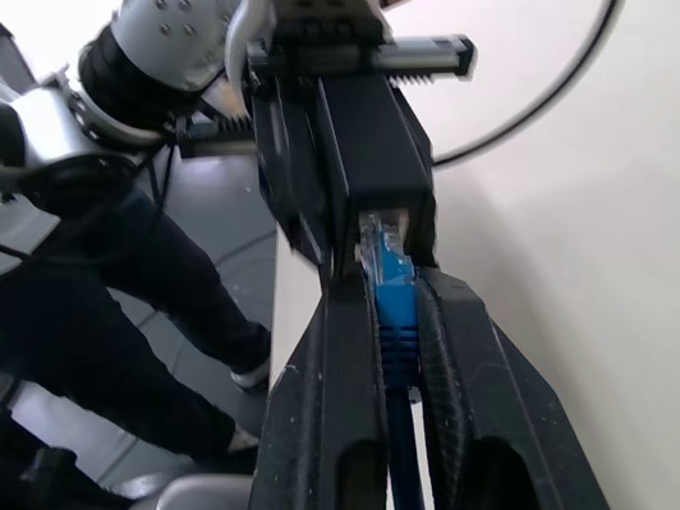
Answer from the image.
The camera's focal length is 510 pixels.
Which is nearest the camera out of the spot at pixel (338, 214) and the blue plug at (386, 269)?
The blue plug at (386, 269)
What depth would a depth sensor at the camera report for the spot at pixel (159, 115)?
27.0 cm
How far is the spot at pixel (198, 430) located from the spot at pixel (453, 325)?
94.5 cm
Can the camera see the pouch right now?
Nope
